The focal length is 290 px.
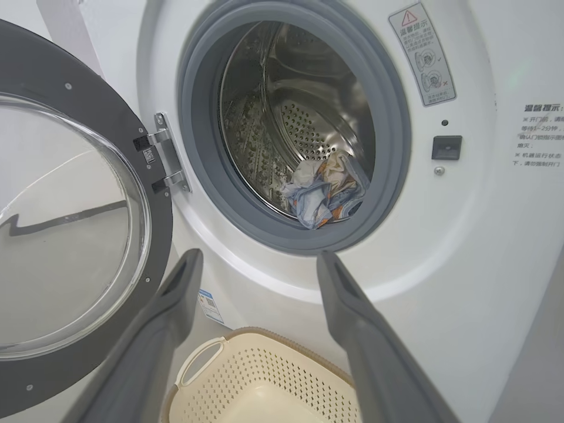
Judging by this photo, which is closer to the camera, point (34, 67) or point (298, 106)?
point (34, 67)

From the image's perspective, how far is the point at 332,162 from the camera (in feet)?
1.745

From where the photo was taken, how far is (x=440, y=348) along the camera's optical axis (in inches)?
14.34

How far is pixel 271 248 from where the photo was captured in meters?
0.475

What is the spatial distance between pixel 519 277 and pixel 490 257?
0.096 ft

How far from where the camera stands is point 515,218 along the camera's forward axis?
0.256 meters

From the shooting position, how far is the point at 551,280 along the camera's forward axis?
0.869ft

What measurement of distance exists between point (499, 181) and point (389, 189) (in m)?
0.094

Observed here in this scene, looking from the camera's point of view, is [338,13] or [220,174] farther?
[220,174]

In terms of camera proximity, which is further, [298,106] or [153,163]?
[298,106]

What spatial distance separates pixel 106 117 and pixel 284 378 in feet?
1.722

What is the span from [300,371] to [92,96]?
53.2cm

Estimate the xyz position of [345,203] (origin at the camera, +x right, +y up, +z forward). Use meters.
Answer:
(0.108, 0.013, 0.513)

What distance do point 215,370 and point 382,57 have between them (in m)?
0.532

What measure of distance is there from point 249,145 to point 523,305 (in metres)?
0.527

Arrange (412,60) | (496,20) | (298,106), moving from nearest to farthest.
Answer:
(496,20) → (412,60) → (298,106)

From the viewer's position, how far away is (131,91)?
42.4cm

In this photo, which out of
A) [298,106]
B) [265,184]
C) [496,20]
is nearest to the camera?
[496,20]

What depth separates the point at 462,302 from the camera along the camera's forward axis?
32.0 centimetres

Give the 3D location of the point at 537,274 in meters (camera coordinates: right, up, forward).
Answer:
(0.226, -0.055, 0.268)

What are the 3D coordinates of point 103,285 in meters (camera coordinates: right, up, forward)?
(-0.285, -0.119, 0.424)

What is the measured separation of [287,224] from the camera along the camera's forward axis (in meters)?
0.492

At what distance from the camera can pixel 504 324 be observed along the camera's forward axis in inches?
12.08
